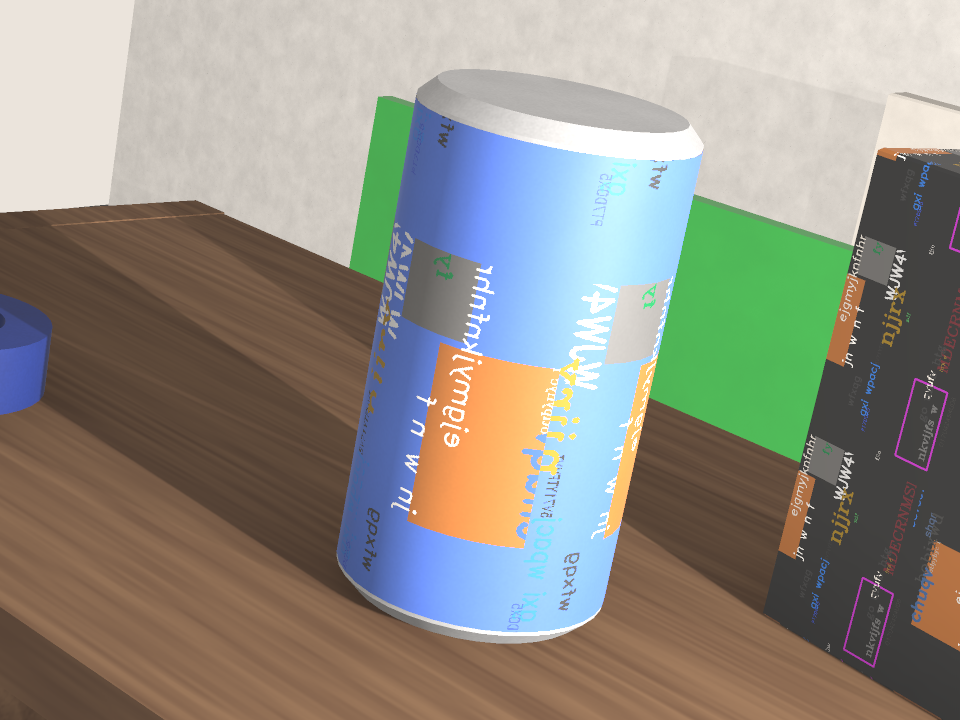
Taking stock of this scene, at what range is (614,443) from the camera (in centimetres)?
43.8

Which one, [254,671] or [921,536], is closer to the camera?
[254,671]

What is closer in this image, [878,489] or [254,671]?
[254,671]

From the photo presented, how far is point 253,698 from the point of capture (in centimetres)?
40.0

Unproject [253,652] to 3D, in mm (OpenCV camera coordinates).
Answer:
(-49, 63, 420)

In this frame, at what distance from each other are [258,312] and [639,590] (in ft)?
0.707

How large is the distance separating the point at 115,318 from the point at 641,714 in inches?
10.44

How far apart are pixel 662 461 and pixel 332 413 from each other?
101 millimetres

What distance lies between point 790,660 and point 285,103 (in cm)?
483.7

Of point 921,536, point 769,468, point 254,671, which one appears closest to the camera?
point 254,671

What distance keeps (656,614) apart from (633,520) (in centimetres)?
6.1

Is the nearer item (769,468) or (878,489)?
(878,489)

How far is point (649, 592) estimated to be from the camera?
0.491 meters

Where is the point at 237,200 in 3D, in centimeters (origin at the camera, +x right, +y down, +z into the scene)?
(-67.6, -44.5, 539.3)

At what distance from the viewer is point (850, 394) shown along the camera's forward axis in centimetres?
46.4

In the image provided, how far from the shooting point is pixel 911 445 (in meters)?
0.451

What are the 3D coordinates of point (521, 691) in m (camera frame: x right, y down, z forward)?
(0.009, 0.073, 0.426)

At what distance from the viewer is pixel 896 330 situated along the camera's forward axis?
453 millimetres

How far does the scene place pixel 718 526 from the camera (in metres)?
0.544

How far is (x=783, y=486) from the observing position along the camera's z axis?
1.922 ft

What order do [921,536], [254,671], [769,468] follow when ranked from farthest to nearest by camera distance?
[769,468]
[921,536]
[254,671]

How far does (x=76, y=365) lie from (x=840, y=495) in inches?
9.21

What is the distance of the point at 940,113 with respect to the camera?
305.0 centimetres
